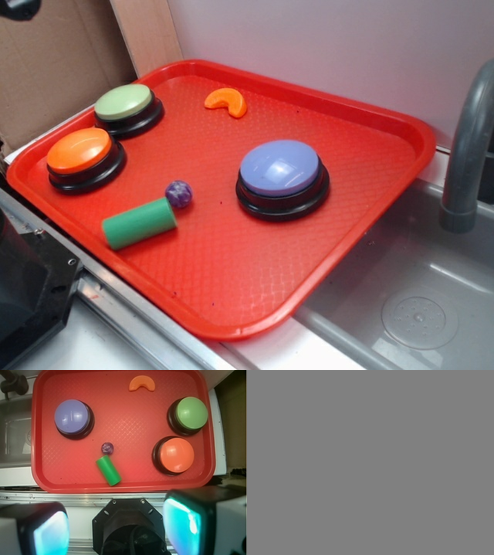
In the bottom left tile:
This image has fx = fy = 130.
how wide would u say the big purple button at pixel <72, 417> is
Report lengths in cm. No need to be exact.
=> That'd be about 8 centimetres.
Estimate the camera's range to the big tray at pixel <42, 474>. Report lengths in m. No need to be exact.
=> It's 0.28 metres away.
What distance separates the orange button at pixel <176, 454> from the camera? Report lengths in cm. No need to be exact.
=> Approximately 26 centimetres.
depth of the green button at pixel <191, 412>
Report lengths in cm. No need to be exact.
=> Its depth is about 26 centimetres.
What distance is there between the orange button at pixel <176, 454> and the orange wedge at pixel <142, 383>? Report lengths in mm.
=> That's roughly 183 millimetres.
